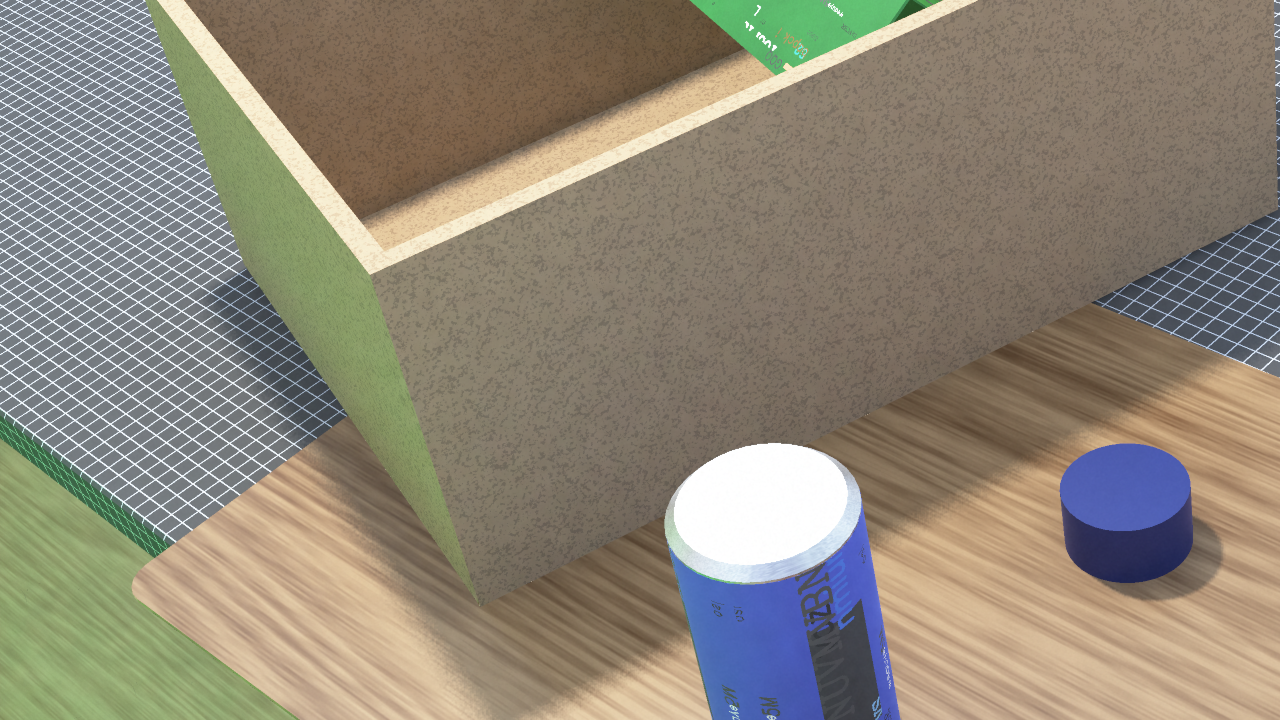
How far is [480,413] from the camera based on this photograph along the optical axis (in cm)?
86.2

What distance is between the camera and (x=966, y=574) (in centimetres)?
87.4

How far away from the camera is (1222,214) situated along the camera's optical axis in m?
0.996

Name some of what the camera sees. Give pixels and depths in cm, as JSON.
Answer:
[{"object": "can", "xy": [780, 588], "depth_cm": 72.6}]

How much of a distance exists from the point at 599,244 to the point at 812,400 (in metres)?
0.140

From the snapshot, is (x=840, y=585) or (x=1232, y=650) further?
(x=1232, y=650)

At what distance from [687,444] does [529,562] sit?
0.080 m

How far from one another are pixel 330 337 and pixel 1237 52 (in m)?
0.402

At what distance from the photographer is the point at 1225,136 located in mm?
972

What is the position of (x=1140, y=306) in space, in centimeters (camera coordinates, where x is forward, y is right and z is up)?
(98.1, 21.7, 2.3)

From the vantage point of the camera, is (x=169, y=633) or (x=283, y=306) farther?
(x=169, y=633)

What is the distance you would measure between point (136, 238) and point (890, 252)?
44.8 centimetres

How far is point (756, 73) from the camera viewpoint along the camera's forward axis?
117.7 cm

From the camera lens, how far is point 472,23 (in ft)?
3.657

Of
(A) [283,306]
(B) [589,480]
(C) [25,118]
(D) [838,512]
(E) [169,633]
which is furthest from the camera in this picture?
(E) [169,633]

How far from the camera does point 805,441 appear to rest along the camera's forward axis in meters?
0.949

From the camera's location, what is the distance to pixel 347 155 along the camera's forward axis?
1.120 metres

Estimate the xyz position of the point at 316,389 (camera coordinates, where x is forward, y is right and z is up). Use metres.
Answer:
(1.048, -0.150, -0.014)
